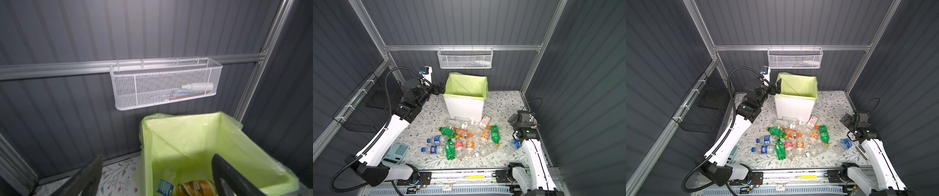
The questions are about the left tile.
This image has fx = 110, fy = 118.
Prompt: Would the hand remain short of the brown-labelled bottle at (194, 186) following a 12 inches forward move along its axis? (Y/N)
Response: N

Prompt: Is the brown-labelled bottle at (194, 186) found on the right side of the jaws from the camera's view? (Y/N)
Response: Y

